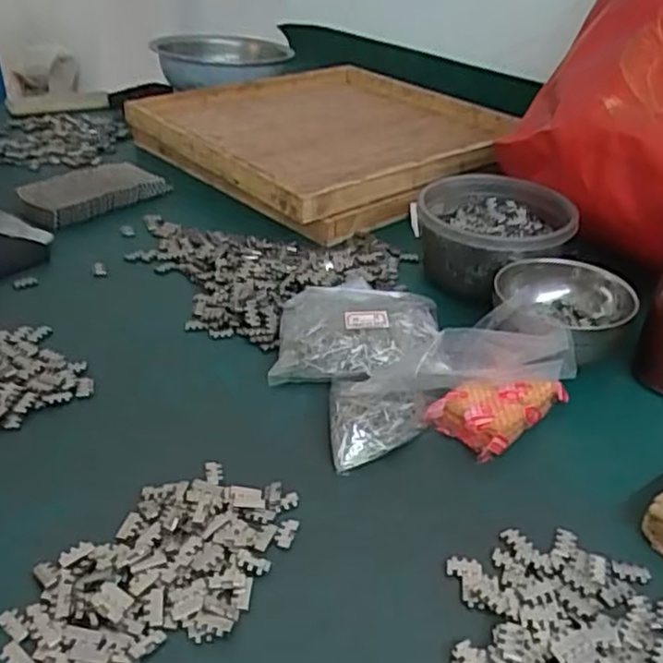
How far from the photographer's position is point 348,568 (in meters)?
0.401

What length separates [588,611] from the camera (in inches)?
14.72

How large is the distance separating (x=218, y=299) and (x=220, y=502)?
257 millimetres

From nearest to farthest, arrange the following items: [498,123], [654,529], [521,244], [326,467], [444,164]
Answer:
[654,529] < [326,467] < [521,244] < [444,164] < [498,123]

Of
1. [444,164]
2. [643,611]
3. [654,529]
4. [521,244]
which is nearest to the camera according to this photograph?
[643,611]

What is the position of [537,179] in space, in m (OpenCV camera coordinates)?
(0.211, -0.155, 0.720)

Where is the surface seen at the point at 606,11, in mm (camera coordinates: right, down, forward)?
(284, -330, 727)

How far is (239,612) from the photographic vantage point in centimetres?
37.2

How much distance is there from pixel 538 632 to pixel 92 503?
275 millimetres

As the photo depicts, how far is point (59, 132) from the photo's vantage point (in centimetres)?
107.3

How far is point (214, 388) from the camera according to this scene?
0.557 m

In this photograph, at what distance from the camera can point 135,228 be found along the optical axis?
0.796 meters

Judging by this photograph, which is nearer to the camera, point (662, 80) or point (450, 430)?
point (450, 430)

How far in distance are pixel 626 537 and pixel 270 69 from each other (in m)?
1.123

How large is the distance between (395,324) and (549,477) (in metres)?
0.165

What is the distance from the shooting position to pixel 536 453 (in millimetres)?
498

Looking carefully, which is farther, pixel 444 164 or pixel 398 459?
pixel 444 164

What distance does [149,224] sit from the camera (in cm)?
80.2

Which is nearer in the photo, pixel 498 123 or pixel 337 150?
pixel 337 150

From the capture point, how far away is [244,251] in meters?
0.694

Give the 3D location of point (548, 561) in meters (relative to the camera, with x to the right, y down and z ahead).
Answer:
(0.123, 0.131, 0.401)

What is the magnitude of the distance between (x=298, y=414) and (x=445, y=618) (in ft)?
0.641

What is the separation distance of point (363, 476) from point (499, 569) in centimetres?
10.8
